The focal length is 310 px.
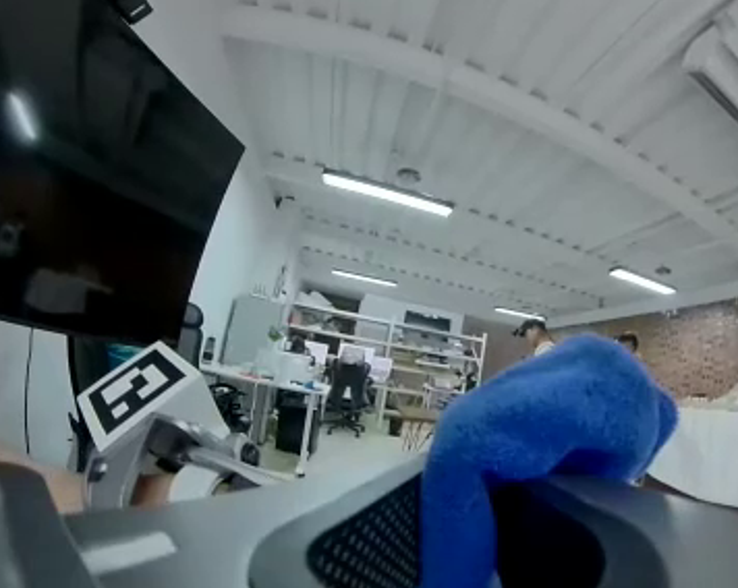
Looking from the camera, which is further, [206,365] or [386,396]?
[386,396]

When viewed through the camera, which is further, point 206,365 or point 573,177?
point 206,365

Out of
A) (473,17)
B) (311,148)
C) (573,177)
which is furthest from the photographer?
(311,148)

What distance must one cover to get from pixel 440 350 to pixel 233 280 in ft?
9.476

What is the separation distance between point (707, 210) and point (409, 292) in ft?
12.995

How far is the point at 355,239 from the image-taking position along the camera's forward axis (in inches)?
188.89

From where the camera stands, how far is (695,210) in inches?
68.27

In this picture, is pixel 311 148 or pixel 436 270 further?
pixel 436 270

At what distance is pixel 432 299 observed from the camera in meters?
4.764

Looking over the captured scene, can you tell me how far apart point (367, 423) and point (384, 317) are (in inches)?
65.67

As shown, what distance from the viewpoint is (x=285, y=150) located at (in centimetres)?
323.7

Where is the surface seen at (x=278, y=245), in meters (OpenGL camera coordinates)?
(-1.191, 0.632, -4.228)

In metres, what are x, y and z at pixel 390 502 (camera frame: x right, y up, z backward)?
(0.003, -0.052, -0.070)

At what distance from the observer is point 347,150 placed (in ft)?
9.782

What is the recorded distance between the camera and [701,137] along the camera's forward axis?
125.0 cm

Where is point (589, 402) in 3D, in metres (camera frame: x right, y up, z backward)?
(0.058, -0.030, -0.068)

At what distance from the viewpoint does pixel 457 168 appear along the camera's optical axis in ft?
9.050

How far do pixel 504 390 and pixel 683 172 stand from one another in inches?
119.55

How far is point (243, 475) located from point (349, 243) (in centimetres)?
476.4

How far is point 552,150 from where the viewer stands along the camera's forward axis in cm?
208.3

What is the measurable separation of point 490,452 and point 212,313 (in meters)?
3.239

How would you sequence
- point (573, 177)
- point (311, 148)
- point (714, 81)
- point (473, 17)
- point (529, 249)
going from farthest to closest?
point (529, 249)
point (311, 148)
point (573, 177)
point (473, 17)
point (714, 81)

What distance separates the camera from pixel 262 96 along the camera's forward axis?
2508 millimetres
